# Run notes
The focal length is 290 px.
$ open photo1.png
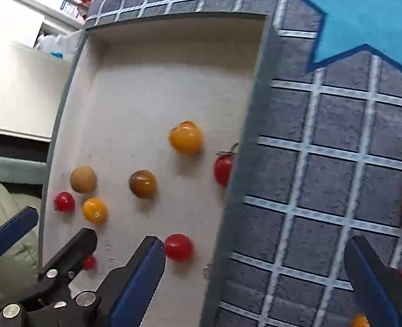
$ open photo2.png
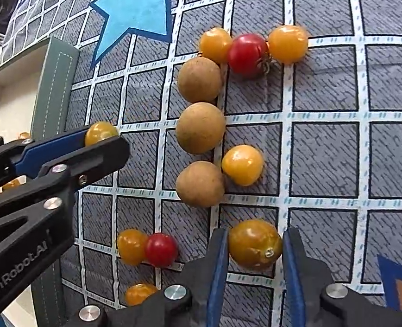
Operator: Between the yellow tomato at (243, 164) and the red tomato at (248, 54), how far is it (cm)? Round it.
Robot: 6cm
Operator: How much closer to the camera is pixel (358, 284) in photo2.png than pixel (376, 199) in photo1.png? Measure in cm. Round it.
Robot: 4cm
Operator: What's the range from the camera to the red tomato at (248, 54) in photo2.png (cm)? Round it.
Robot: 14cm
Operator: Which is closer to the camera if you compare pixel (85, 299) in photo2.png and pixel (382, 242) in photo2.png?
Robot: Pixel (382, 242) in photo2.png
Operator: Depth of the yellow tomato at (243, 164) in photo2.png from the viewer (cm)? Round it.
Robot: 14cm
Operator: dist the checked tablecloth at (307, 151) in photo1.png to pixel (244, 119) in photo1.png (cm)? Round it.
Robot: 5cm
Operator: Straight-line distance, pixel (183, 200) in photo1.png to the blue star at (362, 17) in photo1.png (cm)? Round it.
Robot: 20cm
